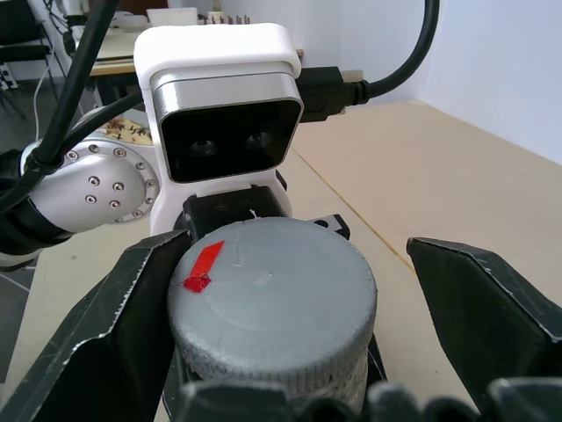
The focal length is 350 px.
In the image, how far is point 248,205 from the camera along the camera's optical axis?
0.136 m

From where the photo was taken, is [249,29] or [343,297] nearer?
[343,297]

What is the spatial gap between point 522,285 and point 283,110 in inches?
2.92

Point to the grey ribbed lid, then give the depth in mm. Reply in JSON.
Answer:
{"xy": [268, 308], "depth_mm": 75}

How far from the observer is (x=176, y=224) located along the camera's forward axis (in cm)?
15.0

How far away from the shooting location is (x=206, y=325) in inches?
2.83

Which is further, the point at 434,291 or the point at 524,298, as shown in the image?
the point at 434,291

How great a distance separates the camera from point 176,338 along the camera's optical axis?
0.073 metres

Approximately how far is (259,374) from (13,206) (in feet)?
0.544

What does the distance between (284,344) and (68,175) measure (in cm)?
16.6

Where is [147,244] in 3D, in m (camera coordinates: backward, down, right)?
(-0.078, 0.008, -0.029)

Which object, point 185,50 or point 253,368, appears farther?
point 185,50

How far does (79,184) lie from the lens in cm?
18.4

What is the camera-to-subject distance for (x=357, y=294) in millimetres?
79

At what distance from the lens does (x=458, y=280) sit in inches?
3.04

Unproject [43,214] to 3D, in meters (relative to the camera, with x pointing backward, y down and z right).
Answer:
(-0.190, 0.002, -0.129)

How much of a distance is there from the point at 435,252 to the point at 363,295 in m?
0.024

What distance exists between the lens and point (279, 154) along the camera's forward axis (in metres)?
0.127
